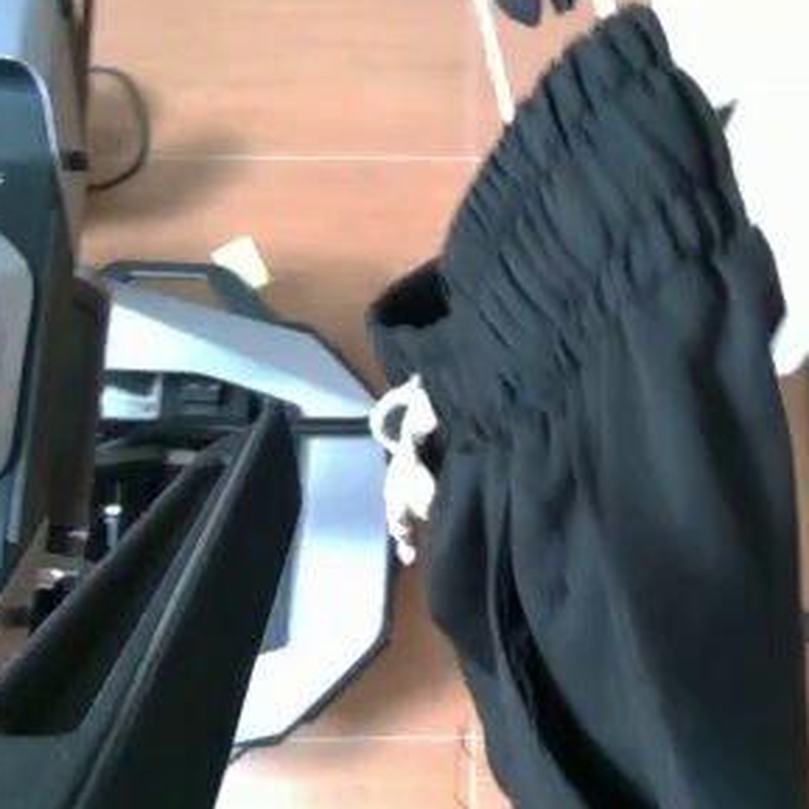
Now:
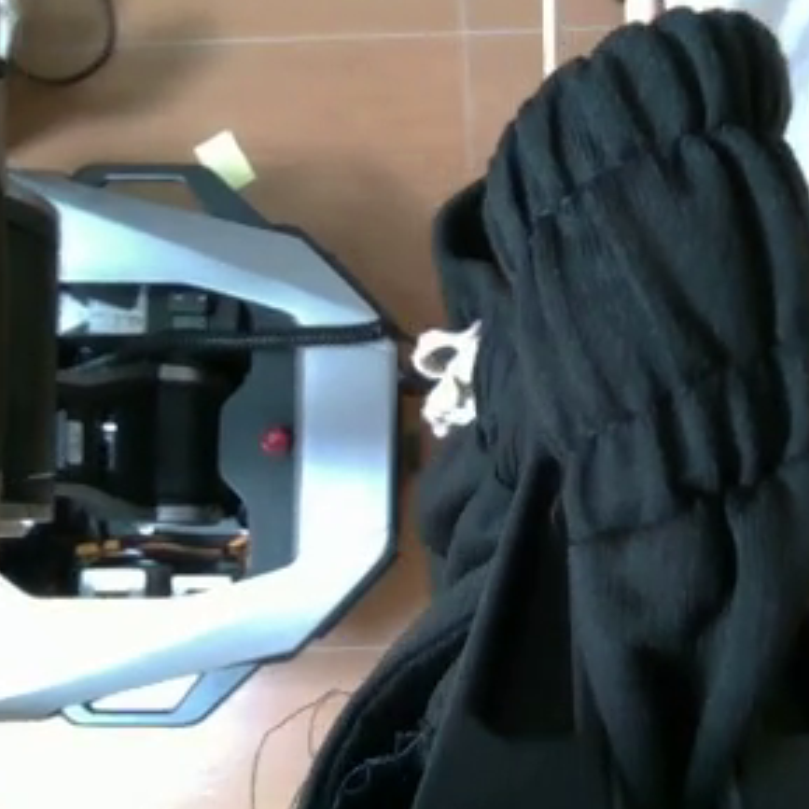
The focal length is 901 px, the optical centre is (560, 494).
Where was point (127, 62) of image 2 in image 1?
[155, 173]
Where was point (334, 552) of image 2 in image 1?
[327, 640]
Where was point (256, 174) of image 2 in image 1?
[272, 276]
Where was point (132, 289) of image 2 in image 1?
[148, 377]
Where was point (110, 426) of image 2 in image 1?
[113, 509]
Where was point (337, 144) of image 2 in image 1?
[348, 253]
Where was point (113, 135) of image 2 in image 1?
[138, 237]
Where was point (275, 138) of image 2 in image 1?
[291, 245]
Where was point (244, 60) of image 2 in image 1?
[266, 174]
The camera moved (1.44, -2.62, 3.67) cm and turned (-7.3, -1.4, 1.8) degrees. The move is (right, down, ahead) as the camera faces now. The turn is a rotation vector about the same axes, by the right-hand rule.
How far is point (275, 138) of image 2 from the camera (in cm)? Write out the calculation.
Match in image 1: (291, 245)
Lens distortion: small
With the camera's turn undone = (291, 245) rotated by (7.3, 1.4, -1.8) degrees = (294, 127)
Shift in x = 294 - 275 = 19 px
Pixels from centre = 294 - 560 = -266 px
Depth = (focal length · move right - pixels from centre · move ahead) / shift = (901 · 1.44 - (-266) · 3.67) / 19 = (1297.44 - (-976.22)) / 19 = 2273.66 / 19 = 119.7 cm
